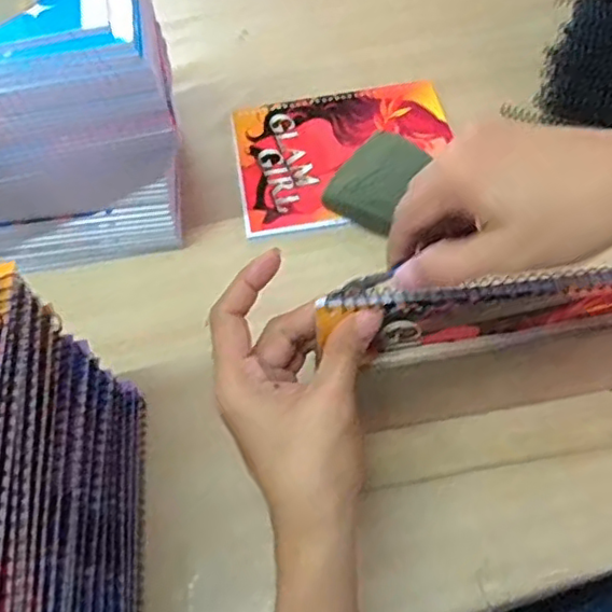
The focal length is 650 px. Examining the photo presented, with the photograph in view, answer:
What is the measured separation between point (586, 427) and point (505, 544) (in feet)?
0.317

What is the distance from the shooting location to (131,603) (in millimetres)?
408

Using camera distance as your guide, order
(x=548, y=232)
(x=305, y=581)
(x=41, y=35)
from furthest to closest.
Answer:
(x=41, y=35) → (x=305, y=581) → (x=548, y=232)

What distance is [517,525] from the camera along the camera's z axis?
0.427 m

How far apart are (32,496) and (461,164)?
241mm

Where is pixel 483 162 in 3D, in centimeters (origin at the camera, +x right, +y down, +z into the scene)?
(7.4, -6.1, 26.7)

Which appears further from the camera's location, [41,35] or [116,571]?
[116,571]

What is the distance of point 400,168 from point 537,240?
0.272 metres

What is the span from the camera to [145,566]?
43.2cm

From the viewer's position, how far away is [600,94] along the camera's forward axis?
0.580m

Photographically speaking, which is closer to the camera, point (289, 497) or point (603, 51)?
point (289, 497)

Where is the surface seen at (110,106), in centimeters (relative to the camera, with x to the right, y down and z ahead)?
(-11.9, -12.3, 38.4)

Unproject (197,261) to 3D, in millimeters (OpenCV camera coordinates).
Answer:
(-90, -40, 541)

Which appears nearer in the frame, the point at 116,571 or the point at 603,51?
the point at 116,571

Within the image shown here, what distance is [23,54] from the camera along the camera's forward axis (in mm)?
343

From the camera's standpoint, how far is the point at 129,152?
0.430 meters

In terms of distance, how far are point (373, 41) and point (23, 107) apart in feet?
1.415

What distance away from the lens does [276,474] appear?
1.041 feet

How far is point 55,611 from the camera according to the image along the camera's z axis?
32.2 cm

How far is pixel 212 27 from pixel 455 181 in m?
0.513

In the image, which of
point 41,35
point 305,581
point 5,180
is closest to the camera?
point 305,581

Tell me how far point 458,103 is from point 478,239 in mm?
397

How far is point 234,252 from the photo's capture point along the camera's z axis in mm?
540
